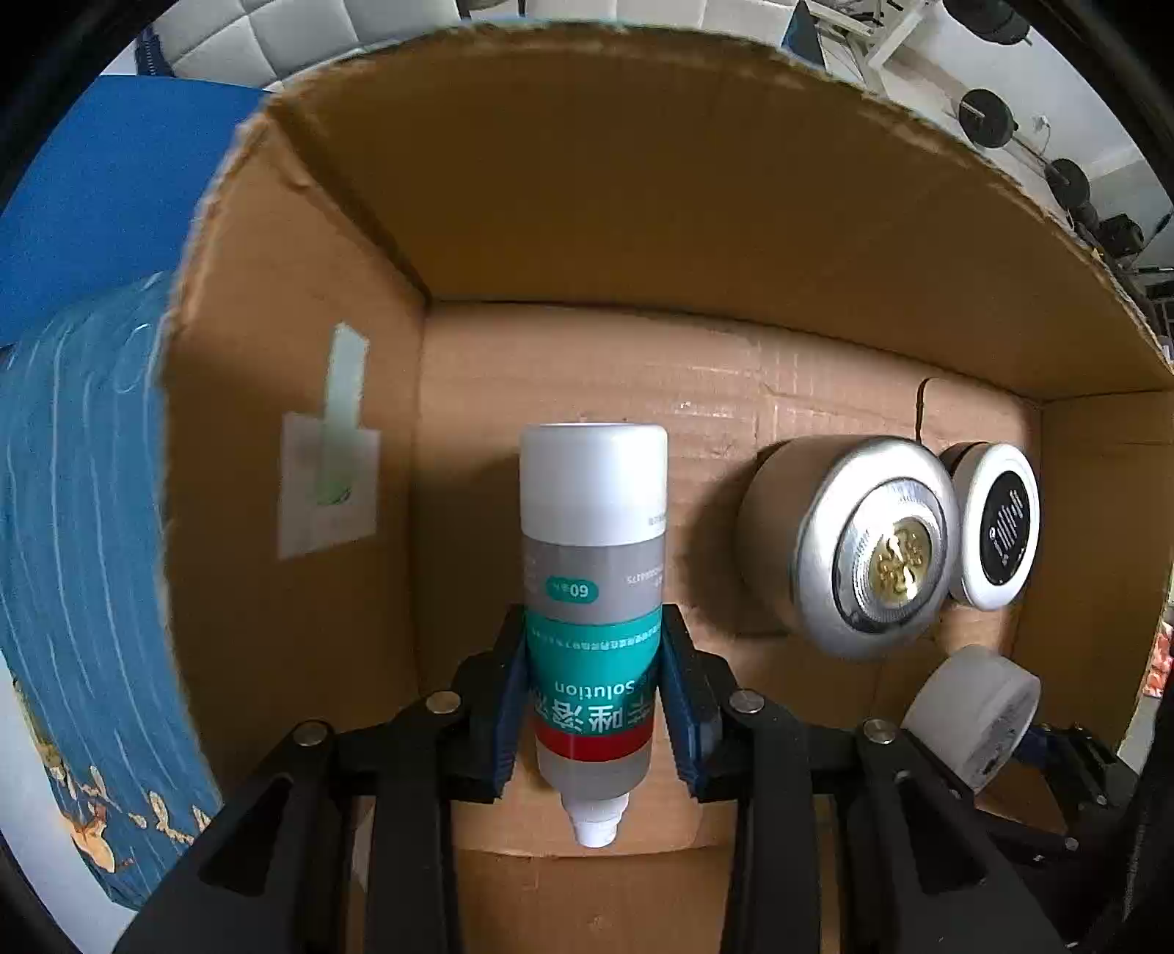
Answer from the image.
Is the white bottle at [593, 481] too wide to fit between gripper fingers opened all the way to 2 in? (yes/no)
no
Determine whether the white bottle is down or up from the cardboard box at [706, 240] in the image.
down
